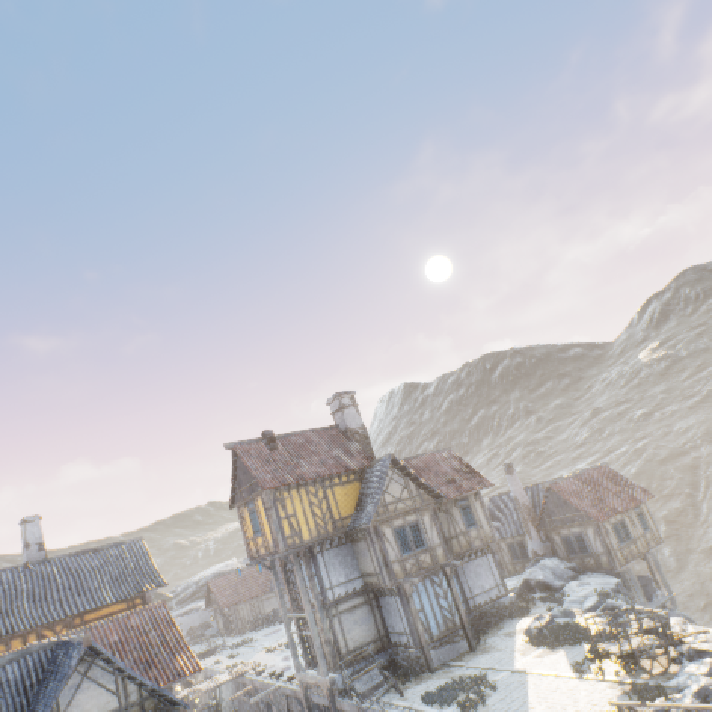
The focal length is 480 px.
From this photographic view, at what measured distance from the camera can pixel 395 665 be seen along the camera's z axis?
22478 mm

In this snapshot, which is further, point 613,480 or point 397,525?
point 613,480

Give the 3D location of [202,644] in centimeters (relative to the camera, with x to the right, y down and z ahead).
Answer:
(-1579, 3007, 4575)

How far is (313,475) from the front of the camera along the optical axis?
23955 mm

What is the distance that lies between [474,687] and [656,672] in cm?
632

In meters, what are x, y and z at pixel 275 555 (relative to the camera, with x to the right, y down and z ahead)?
(-3.92, 9.80, 22.07)

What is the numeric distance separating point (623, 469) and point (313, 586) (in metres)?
61.1

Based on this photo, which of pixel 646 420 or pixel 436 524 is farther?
pixel 646 420

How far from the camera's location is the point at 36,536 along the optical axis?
23.4 m

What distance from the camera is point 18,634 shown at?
1939 cm

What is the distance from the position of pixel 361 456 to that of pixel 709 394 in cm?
7514

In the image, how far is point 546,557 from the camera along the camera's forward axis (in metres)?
32.5

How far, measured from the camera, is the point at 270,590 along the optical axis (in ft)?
159

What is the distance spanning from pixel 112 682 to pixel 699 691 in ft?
55.6

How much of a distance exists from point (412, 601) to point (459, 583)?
16.6 feet

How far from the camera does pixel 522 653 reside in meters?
20.2

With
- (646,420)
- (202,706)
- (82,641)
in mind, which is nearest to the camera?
(82,641)

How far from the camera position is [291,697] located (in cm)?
2417

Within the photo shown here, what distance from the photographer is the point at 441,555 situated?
78.7 feet

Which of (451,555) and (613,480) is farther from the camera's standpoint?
(613,480)

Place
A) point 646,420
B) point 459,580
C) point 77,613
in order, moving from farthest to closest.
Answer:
1. point 646,420
2. point 459,580
3. point 77,613

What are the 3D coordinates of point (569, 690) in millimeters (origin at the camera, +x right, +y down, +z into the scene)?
(7161, 11437, 15832)

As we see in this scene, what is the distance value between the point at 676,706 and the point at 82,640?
15.2m
